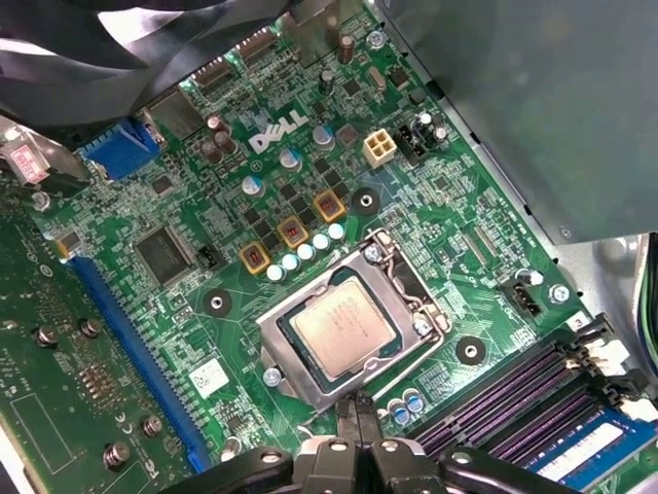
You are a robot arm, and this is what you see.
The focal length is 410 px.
What is the distance between the cpu at (341, 325) and the metal-framed socket at (288, 365), measured point to point?
Approximately 1.1 in
Range to the spot at pixel (109, 472)?
Approximately 4.5 in
Give the depth of the metal-framed socket at (288, 365) relative to the camera.
Approximately 6.4 in
